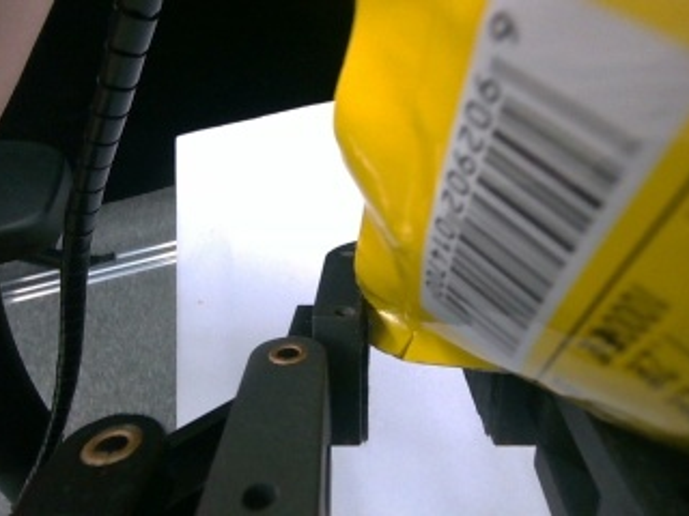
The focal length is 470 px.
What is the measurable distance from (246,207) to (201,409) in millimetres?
135

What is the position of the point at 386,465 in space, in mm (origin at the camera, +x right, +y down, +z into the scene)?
(17, 83, 186)

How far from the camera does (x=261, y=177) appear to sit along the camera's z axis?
0.323m

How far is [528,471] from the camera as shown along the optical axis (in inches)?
6.93

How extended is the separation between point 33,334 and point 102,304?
0.159 metres

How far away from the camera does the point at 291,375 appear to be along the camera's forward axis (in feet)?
0.231

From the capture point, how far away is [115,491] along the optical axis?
0.054 metres

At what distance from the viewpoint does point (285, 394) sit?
66 millimetres

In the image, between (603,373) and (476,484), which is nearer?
(603,373)

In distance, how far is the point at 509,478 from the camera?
176 mm

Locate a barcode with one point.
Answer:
(556, 170)

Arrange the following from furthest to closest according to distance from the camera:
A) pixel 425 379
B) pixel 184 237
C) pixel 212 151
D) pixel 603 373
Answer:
pixel 212 151, pixel 184 237, pixel 425 379, pixel 603 373

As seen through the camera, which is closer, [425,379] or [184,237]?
[425,379]

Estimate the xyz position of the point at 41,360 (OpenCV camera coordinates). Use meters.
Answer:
(-0.688, 0.233, 1.111)

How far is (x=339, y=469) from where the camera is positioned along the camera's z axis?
0.188 metres

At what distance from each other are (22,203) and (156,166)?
101.9cm

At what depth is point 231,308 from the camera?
25.1 centimetres

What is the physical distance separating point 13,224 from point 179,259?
0.273ft
